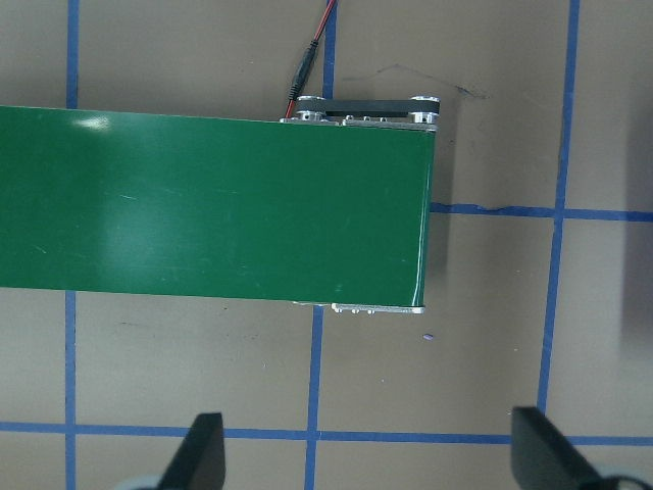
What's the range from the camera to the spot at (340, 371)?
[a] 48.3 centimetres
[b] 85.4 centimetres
a
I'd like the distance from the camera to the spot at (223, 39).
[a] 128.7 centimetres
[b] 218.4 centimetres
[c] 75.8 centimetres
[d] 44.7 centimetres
d
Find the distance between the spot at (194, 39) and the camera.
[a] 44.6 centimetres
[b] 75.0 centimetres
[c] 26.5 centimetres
a
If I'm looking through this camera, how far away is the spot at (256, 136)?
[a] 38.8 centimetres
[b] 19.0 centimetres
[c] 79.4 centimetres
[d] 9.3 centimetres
a
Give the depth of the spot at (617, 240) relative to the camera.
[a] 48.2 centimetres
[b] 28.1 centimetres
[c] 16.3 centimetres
a
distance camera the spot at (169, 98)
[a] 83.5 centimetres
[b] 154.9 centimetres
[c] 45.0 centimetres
c
